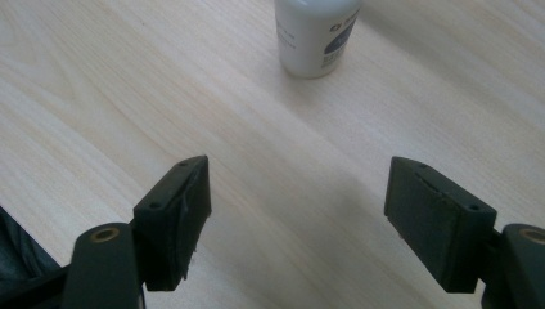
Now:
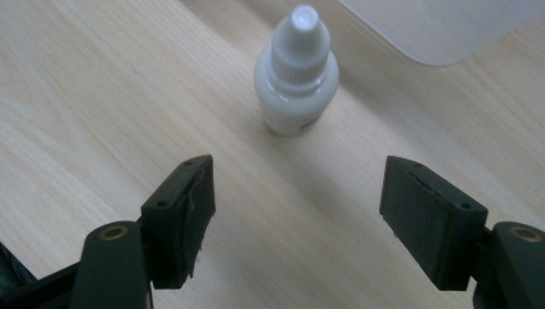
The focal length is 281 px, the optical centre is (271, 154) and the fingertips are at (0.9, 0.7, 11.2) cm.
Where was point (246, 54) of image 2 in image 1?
out of view
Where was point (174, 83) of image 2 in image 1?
[183, 31]
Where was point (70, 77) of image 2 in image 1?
[74, 34]
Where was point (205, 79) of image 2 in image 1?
[215, 25]
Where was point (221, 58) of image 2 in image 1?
[232, 2]
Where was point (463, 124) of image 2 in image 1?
[507, 55]
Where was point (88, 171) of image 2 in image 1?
[94, 129]
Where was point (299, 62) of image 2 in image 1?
out of view
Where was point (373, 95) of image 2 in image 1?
[399, 30]
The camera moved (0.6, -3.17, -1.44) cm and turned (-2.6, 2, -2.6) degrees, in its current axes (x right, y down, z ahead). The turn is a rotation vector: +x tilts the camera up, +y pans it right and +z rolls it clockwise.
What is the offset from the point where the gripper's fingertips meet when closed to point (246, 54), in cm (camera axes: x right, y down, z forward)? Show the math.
In image 1: out of view, so can't triangulate
Depth by eye ≈ 14.9 cm
Right of the camera = (x - centre x) · depth / focal length = (246 - 271) · 14.9 / 281 = -1.3 cm
Down from the camera = (y - centre y) · depth / focal length = (54 - 154) · 14.9 / 281 = -5.3 cm
Offset = (right, down, depth) - fingertips = (-1.3, -5.3, 14.9) - (0.9, 0.7, 11.2) = (-2.2, -6.0, 3.7) cm
Would the fingertips close on that exact spot? no
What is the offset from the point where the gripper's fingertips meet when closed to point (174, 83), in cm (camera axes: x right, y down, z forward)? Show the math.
In image 1: (183, 31)
Lens distortion: small
Without the rotation = (183, 31) rotated by (2.6, -2, 2.6) degrees = (176, 10)
Parallax in y = 10 - 83 = -73 px
Pixels from centre = 10 - 154 = -144 px
Depth = (focal length · move down - pixels from centre · move ahead) / parallax = (281 · (-3.17) - (-144) · (-1.44)) / (-73) = (-890.77 - 207.36) / (-73) = -1098.13 / (-73) = 15.0 cm
Right of the camera = (x - centre x) · depth / focal length = (174 - 271) · 15.0 / 281 = -5.2 cm
Down from the camera = (y - centre y) · depth / focal length = (83 - 154) · 15.0 / 281 = -3.8 cm
Offset = (right, down, depth) - fingertips = (-5.2, -3.8, 15.0) - (0.9, 0.7, 11.2) = (-6.1, -4.5, 3.8) cm
Would the fingertips close on that exact spot? no
